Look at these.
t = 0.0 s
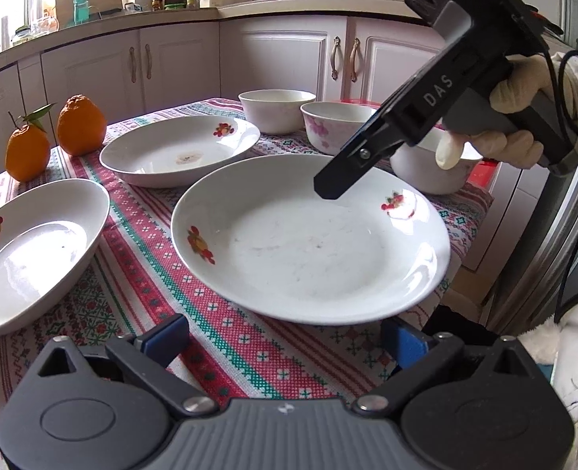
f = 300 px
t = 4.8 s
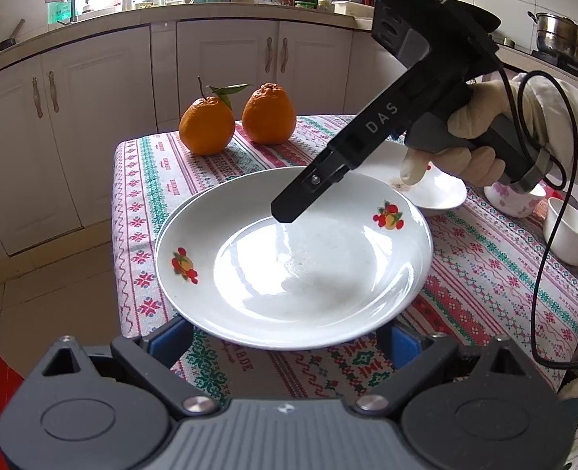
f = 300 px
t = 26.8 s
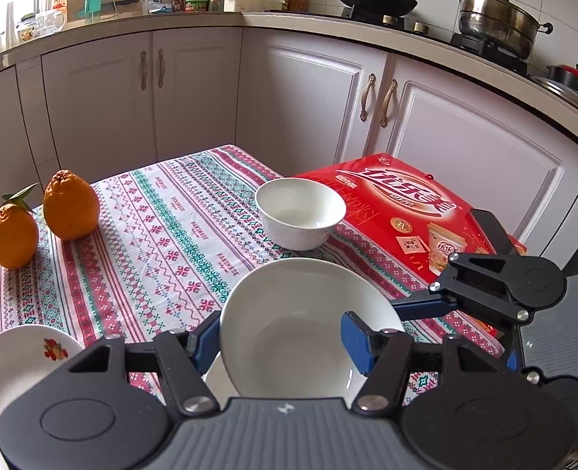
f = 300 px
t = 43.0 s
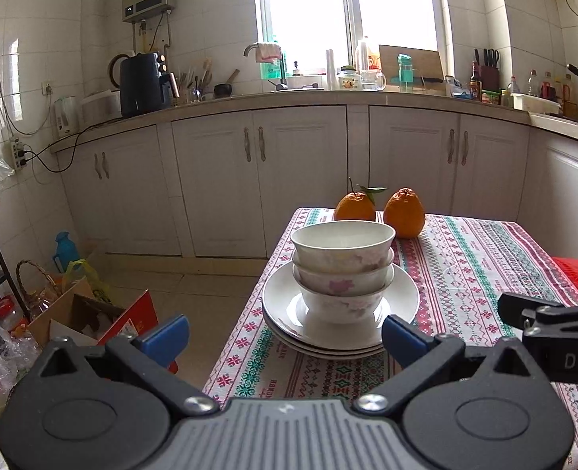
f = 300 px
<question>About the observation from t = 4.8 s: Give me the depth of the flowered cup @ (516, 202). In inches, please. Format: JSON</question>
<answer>{"answer_in": 12.3}</answer>
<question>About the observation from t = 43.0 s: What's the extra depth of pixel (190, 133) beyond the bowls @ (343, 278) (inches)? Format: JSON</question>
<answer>{"answer_in": 35.8}</answer>
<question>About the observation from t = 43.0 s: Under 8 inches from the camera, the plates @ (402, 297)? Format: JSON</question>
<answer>{"answer": false}</answer>
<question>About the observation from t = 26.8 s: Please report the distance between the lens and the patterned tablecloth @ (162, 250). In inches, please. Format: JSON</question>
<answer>{"answer_in": 13.1}</answer>
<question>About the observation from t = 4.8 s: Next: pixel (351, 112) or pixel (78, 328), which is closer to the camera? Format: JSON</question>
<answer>{"answer": "pixel (78, 328)"}</answer>
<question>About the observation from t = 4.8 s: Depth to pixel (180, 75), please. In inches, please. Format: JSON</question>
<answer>{"answer_in": 33.4}</answer>
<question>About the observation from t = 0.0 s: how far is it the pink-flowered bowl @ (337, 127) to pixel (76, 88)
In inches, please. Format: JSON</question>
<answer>{"answer_in": 38.3}</answer>
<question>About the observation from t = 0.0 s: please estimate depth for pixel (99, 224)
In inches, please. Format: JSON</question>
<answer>{"answer_in": 7.6}</answer>
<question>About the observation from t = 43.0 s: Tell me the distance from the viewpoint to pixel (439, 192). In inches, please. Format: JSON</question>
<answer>{"answer_in": 44.3}</answer>
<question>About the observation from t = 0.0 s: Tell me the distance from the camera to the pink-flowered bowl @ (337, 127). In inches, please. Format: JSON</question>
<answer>{"answer_in": 11.9}</answer>
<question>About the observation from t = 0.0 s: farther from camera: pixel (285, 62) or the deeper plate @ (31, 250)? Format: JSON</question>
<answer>{"answer": "pixel (285, 62)"}</answer>
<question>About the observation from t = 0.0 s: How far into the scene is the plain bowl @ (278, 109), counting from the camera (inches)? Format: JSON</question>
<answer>{"answer_in": 14.1}</answer>
